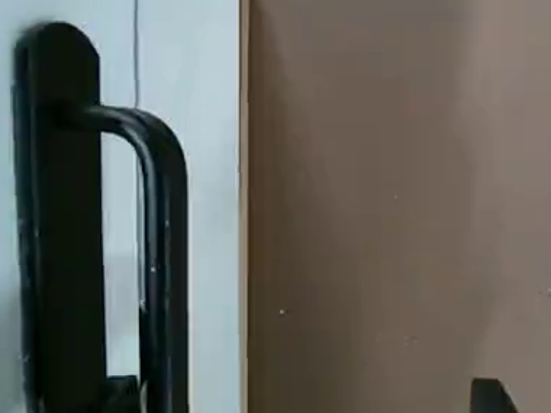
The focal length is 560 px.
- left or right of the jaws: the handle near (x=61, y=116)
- Left, I think.
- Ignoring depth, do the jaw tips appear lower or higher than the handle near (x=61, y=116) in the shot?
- In the shot, the jaw tips appear lower than the handle near (x=61, y=116).
